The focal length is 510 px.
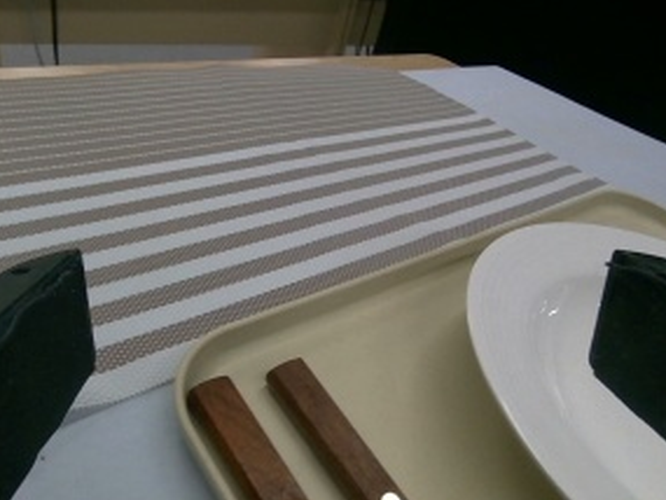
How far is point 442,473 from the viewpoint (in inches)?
7.13

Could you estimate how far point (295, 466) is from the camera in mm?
168

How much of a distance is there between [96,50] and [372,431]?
5.027ft

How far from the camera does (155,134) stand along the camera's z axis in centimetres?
33.1

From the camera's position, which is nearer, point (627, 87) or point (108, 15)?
point (627, 87)

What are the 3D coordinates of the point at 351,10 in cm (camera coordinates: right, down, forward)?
(6.6, -89.6, 192.2)

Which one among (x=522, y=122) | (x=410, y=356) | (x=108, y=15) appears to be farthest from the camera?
(x=108, y=15)

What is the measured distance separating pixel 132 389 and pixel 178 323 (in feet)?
0.121

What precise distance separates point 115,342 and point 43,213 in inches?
3.69

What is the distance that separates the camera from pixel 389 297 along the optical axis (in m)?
0.248

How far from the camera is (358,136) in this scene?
15.94 inches

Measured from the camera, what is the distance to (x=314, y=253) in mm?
268

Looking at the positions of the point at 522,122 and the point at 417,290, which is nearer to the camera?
the point at 417,290

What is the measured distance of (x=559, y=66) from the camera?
1252mm

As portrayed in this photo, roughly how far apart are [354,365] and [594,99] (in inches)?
48.04

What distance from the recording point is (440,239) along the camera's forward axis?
30.9cm

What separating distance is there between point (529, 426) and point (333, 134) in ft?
0.922

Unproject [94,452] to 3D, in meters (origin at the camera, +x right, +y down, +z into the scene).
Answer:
(-0.077, 0.065, 0.155)

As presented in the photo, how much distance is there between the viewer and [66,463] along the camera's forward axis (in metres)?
0.150

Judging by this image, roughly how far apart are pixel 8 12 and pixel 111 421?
145.1cm

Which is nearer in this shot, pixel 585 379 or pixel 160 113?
pixel 585 379

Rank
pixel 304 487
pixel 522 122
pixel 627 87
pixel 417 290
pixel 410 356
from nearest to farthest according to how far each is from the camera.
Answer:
pixel 304 487
pixel 410 356
pixel 417 290
pixel 522 122
pixel 627 87

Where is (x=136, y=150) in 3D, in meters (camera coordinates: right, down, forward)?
(-0.123, -0.062, 0.309)
